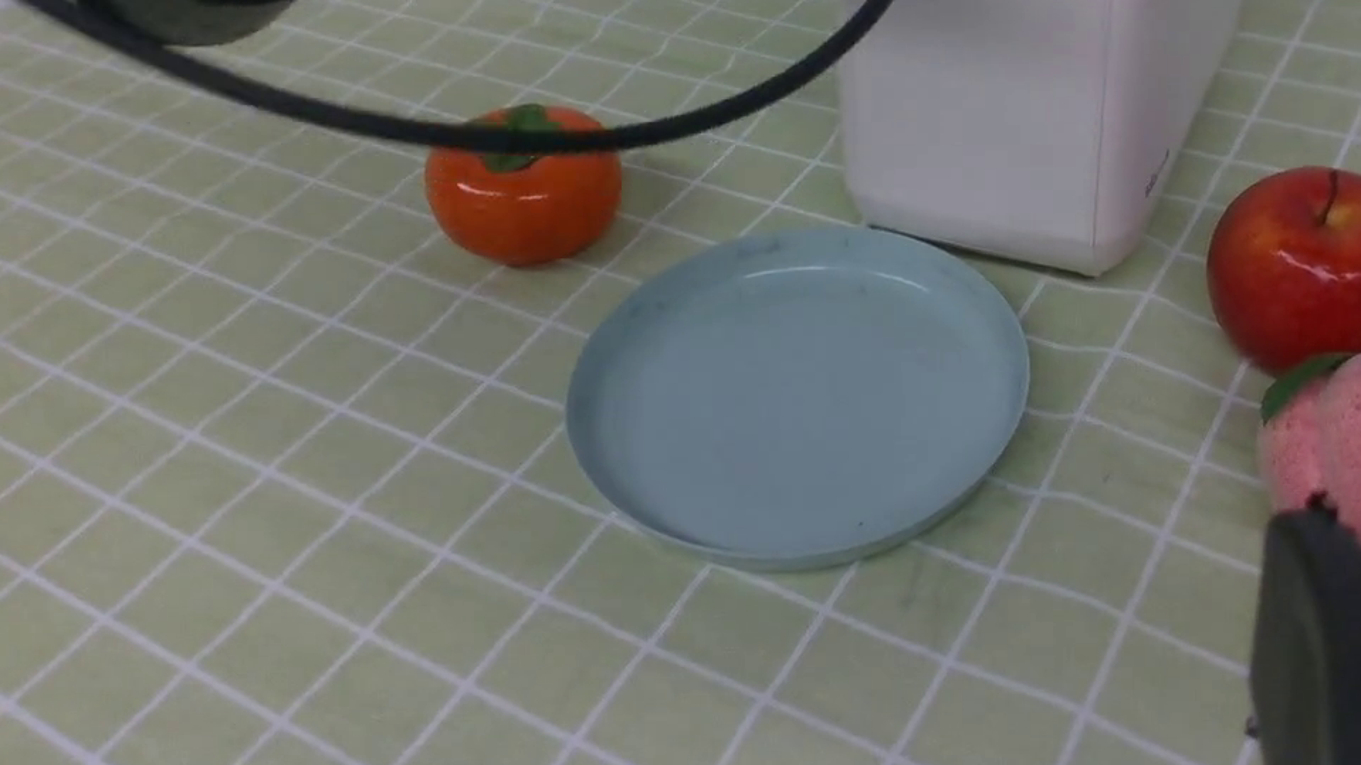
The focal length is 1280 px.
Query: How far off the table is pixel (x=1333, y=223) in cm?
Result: 7.0 cm
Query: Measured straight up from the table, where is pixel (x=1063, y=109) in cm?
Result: 10.0 cm
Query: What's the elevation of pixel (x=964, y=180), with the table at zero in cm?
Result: 5.9 cm
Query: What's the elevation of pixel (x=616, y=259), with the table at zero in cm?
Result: 0.0 cm
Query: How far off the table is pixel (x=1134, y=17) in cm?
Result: 13.5 cm
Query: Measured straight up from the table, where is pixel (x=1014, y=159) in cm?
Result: 7.4 cm
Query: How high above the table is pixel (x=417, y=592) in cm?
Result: 0.0 cm
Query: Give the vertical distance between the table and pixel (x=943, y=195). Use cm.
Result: 4.9 cm
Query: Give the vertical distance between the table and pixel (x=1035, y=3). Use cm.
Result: 14.2 cm
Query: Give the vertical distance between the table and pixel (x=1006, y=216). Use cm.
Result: 4.5 cm
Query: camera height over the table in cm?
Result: 37.2 cm
